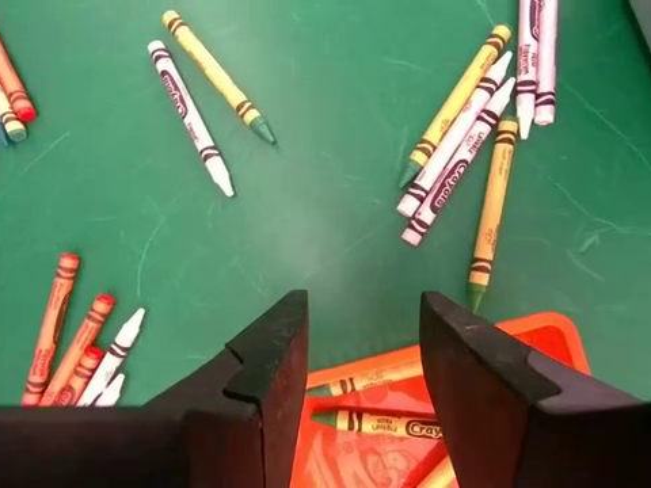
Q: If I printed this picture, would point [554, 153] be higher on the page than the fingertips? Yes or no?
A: Yes
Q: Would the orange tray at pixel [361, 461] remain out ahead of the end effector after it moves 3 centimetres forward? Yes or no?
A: Yes
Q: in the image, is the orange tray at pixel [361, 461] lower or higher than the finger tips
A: Lower
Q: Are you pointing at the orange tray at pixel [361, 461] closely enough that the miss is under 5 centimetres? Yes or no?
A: No
